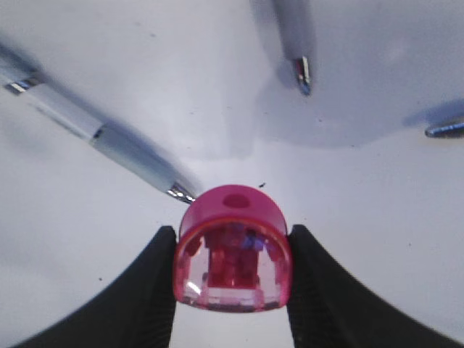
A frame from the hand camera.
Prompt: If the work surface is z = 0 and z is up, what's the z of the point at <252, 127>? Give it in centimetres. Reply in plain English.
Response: The point at <252, 127> is 0.0 cm above the work surface.

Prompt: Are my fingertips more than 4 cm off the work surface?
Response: yes

